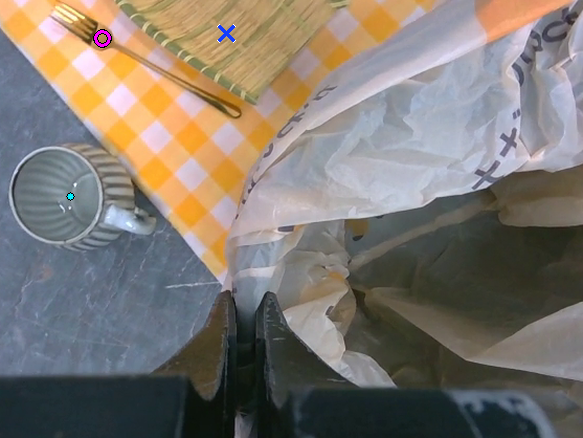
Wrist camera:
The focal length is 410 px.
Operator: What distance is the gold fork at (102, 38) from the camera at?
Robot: roughly 41.1 cm
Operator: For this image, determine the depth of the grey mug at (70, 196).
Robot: roughly 42.0 cm
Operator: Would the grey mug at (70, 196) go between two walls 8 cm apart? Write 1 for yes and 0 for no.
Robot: 0
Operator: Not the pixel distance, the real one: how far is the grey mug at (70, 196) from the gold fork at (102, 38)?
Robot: roughly 16.3 cm
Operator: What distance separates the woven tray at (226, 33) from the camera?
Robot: roughly 38.6 cm
